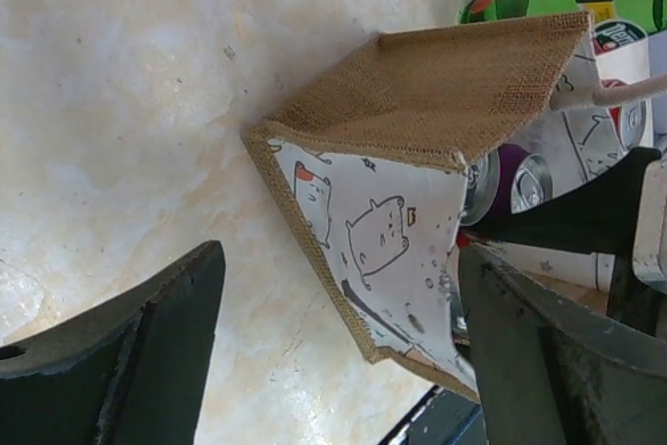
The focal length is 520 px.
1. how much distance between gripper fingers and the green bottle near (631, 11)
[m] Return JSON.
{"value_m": 0.315}
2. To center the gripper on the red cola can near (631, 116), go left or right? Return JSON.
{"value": "right"}
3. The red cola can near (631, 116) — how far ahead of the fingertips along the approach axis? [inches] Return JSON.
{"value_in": 9.3}
